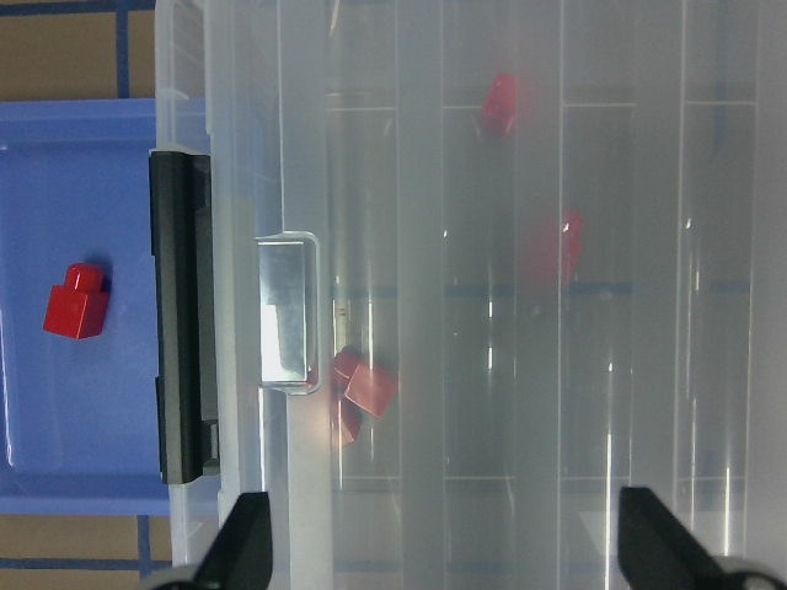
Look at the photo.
<question>how far is the red block at (78,301) in front of gripper along the direction its pointing</question>
<answer>28.8 cm</answer>
<question>left or right for the red block at (78,301)</question>
<answer>left</answer>
